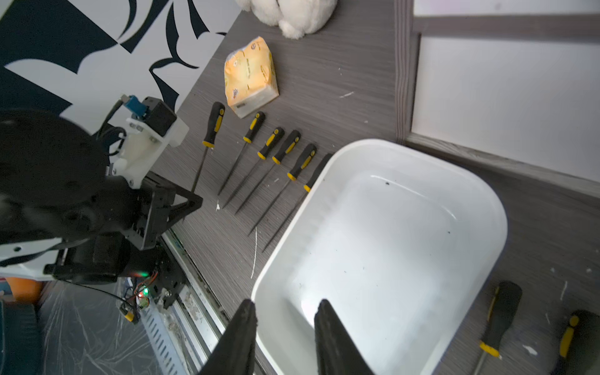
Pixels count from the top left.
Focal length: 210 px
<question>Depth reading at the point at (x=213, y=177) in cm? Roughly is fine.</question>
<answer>43 cm</answer>
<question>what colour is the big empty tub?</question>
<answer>the big tub is white.</answer>
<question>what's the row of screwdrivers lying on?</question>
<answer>the grey wood-grain table</answer>
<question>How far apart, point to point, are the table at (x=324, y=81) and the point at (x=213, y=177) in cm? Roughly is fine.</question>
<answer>28 cm</answer>
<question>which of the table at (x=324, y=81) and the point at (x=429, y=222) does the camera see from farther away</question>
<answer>the table at (x=324, y=81)</answer>
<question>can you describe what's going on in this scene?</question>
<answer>a robot arm is at the left of a grey wood-grain table, with its gripper by one of several screwdrivers laid out in a row. there's a large empty container in the middle, a small soft-looking packet near the top, and a couple more tools at the lower right. dark gripper fingers poke in from the bottom edge.</answer>
